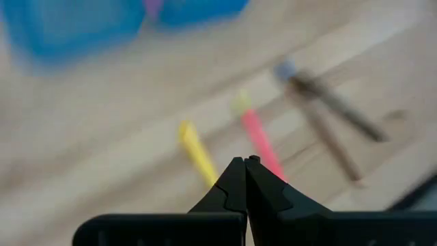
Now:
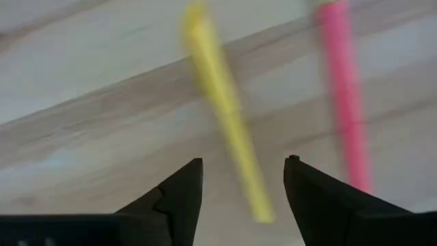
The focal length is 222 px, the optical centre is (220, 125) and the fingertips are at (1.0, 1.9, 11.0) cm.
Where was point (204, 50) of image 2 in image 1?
[190, 139]
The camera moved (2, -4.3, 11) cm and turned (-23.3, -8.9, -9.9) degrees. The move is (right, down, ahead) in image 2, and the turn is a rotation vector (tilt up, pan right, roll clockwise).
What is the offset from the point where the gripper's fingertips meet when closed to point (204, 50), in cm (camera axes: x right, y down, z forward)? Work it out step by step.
In image 1: (190, 139)
Lens distortion: small
With the camera's turn undone = (190, 139) rotated by (23.3, 8.9, 9.9) degrees = (230, 43)
Parallax in x = 230 - 204 = 26 px
Pixels from centre = 230 - 220 = 10 px
Depth = (focal length × move right - pixels from centre × move ahead) / parallax = (222 × 2 - 10 × 11) / 26 = (444 - 110) / 26 = 334 / 26 = 12.8 cm
Right of the camera = (x - centre x) × depth / focal length = (204 - 220) × 12.8 / 222 = -0.9 cm
Down from the camera = (y - centre y) × depth / focal length = (50 - 125) × 12.8 / 222 = -4.3 cm
From the fingertips = (right, down, depth) - fingertips = (-0.9, -4.3, 12.8) - (1.0, 1.9, 11.0) = (-1.9, -6.2, 1.8) cm
Is that point where the fingertips would close? no
